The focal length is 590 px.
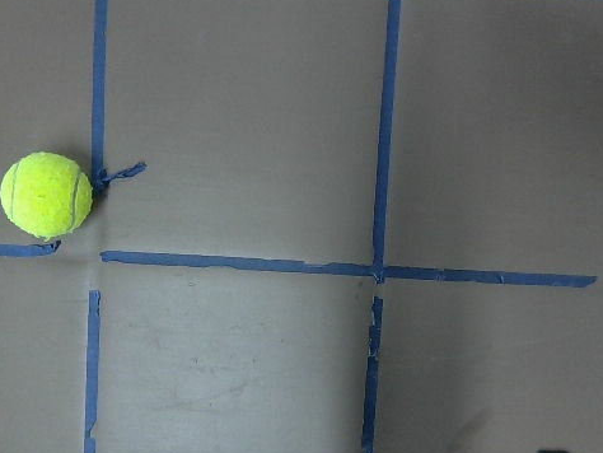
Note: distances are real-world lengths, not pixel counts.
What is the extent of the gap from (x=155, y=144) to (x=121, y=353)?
0.18 metres

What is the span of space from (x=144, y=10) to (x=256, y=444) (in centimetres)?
37.8

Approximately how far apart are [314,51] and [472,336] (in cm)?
27.4

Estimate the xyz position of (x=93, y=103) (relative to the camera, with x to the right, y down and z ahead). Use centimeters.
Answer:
(-17.3, -10.2, 49.7)

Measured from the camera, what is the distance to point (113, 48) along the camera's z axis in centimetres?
49.5

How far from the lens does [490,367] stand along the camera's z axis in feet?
1.64

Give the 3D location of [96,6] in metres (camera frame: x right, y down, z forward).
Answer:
(-0.169, -0.180, 0.494)

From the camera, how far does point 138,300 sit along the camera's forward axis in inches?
19.78

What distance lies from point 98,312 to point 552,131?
412 mm

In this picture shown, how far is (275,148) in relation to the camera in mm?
496

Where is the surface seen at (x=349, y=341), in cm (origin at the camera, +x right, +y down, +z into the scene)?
(4.1, 9.9, 50.0)

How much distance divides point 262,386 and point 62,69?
314 millimetres

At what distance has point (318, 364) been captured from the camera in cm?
50.1

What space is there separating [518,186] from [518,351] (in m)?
0.14

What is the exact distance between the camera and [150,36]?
19.46 inches

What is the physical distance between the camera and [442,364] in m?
0.50

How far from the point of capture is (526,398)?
499 millimetres

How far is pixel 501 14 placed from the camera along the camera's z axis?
48.9 cm
